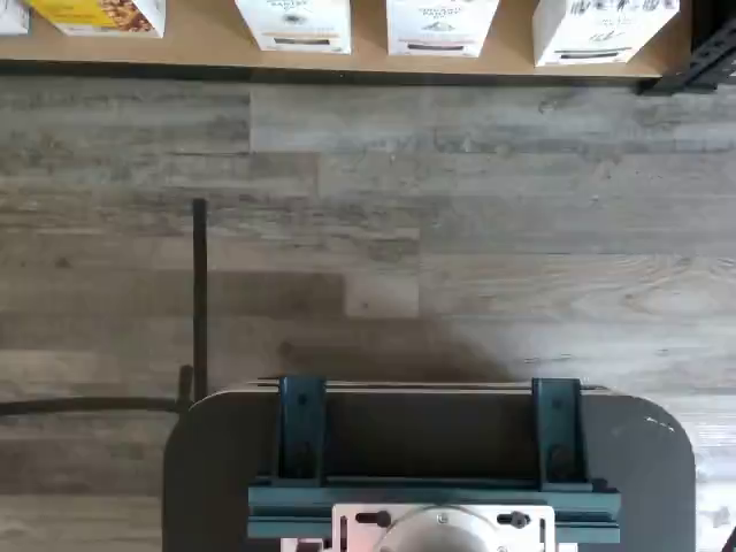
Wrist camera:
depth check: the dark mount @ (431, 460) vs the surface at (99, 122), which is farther The surface at (99, 122) lies farther out.
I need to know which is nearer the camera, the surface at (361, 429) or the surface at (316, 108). The surface at (361, 429).
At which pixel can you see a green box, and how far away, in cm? I don't see a green box.
